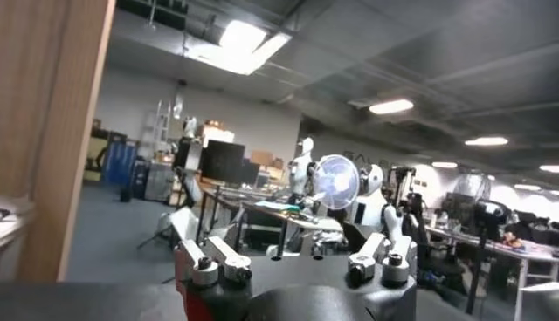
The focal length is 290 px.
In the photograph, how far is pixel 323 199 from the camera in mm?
1817

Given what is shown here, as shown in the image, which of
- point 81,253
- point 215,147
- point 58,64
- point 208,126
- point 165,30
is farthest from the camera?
point 208,126

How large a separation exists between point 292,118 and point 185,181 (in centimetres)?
377.7

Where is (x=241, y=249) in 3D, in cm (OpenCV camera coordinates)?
(-49.2, 112.7, 366.1)

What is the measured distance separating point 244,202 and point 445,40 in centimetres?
263.2

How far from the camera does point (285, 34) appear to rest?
140.91 inches

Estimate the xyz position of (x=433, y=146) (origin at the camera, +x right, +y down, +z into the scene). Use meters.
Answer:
(3.112, -0.295, 5.784)

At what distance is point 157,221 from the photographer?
430.1 cm

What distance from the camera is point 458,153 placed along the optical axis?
18.520ft

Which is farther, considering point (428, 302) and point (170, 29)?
point (170, 29)

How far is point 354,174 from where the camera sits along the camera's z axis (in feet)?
6.09

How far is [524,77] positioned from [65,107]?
13.648 ft

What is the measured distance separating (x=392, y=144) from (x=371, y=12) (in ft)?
11.93

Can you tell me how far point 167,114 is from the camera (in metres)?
6.68

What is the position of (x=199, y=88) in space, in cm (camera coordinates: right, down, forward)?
(-186.7, -169.4, 664.9)

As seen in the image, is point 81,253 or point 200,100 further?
point 200,100

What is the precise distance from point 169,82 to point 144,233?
13.865 feet

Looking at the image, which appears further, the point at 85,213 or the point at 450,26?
the point at 85,213

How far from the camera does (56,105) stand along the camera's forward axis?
1072 mm

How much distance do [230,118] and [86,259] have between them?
15.358ft

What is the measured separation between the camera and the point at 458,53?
309.6 centimetres

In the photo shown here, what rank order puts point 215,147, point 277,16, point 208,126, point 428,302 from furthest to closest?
1. point 208,126
2. point 277,16
3. point 215,147
4. point 428,302

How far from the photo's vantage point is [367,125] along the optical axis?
20.118 feet
